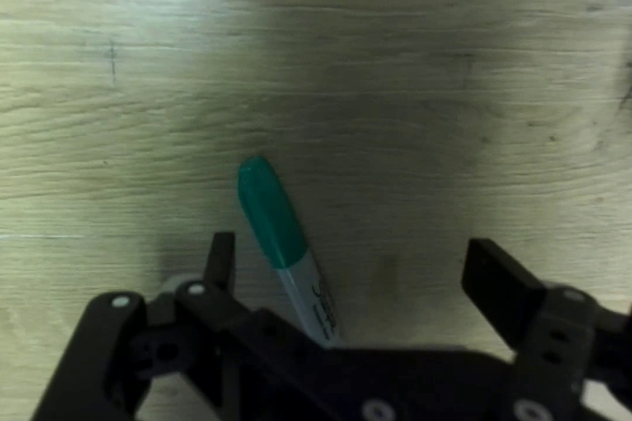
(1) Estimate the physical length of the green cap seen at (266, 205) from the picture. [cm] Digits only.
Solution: 5.3
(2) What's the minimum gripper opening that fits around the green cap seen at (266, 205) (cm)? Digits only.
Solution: 2.1
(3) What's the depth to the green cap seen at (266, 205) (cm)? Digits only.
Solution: 19.3
